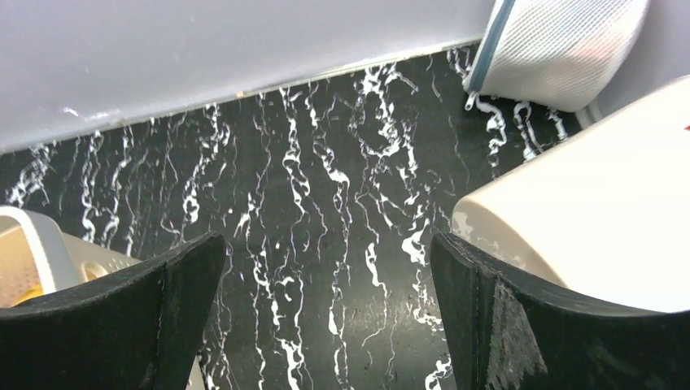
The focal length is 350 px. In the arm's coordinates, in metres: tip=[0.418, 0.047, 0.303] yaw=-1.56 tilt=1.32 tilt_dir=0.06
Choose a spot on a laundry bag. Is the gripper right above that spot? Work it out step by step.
Laundry bag: pixel (563, 49)
Going straight down, the gripper lands at: (388, 316)
Error right in the picture ≈ 0.203 m
Error up in the picture ≈ 0.232 m
Picture right, in the arm's axes = (cos(yaw), sin(yaw)) = (cos(-1.56), sin(-1.56)) = (0.011, -1.000)
Picture up, in the arm's axes = (-sin(yaw), cos(yaw)) = (1.000, 0.011)
Move = error right · picture right + error up · picture up = 0.203 · (0.011, -1.000) + 0.232 · (1.000, 0.011) = (0.234, -0.200) m
New position = tip + move = (0.418, 0.047) + (0.234, -0.200) = (0.652, -0.153) m
Distance to move = √(0.234² + (-0.200)²) = 0.308 m
Lined up (within 0.02 m)? 0.308 ≥ 0.02, so no
